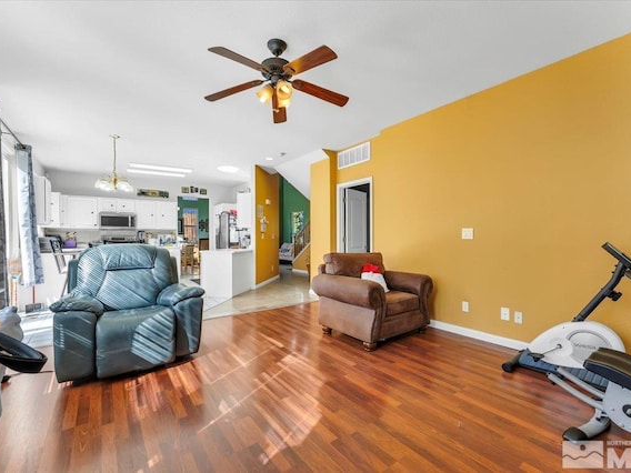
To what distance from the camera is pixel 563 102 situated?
2574 millimetres

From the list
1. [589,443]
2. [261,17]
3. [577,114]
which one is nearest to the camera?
[589,443]

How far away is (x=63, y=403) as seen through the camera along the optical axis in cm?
204

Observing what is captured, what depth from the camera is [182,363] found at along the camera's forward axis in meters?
2.67

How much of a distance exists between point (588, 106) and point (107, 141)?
20.4ft

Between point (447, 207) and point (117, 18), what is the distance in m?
3.49

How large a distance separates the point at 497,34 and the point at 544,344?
8.12 ft

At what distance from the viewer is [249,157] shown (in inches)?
225

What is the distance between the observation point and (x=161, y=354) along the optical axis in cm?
248

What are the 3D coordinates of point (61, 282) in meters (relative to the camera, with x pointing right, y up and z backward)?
(-3.98, -0.72, -4.71)

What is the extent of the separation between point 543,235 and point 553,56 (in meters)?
1.58

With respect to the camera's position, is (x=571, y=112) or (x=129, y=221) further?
(x=129, y=221)

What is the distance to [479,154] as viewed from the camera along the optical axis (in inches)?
125

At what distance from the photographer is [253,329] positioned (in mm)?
3629

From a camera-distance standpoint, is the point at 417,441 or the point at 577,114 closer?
the point at 417,441

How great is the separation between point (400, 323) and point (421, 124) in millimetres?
2494

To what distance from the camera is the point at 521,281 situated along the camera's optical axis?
2841 millimetres

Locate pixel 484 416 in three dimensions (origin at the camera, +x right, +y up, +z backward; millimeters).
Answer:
(1067, -1135, -1823)

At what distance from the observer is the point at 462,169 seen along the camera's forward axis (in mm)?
3320

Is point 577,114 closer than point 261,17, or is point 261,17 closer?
point 261,17

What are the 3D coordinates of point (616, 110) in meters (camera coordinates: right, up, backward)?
(2.42, 1.02, -2.31)

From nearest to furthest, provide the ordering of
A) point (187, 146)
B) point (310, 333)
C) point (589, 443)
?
point (589, 443) → point (310, 333) → point (187, 146)

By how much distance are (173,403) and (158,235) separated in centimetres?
688
